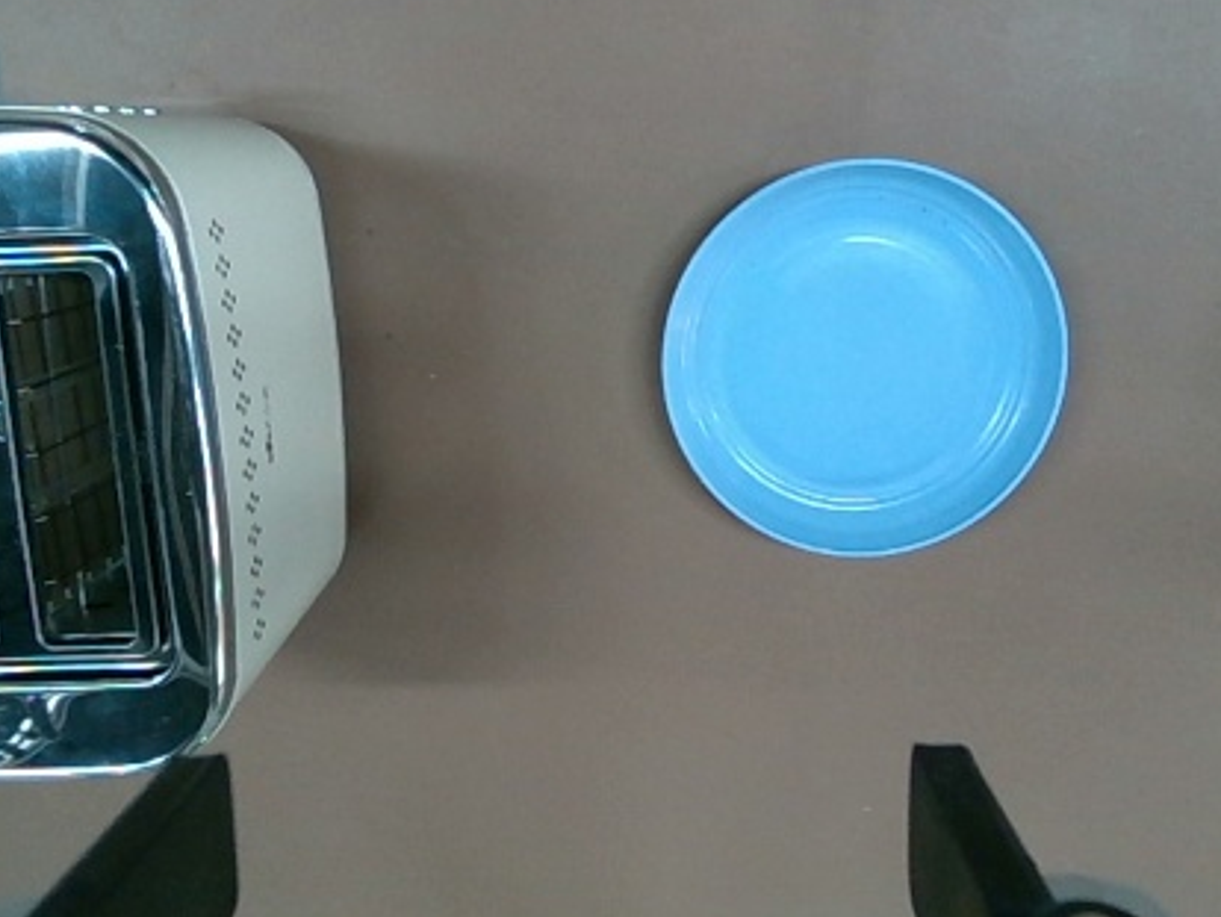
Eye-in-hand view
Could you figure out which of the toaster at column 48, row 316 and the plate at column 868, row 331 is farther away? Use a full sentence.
Of the pair the toaster at column 48, row 316 and the plate at column 868, row 331, the one farther out is the plate.
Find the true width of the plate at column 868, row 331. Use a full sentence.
The true width of the plate at column 868, row 331 is 19.7cm.
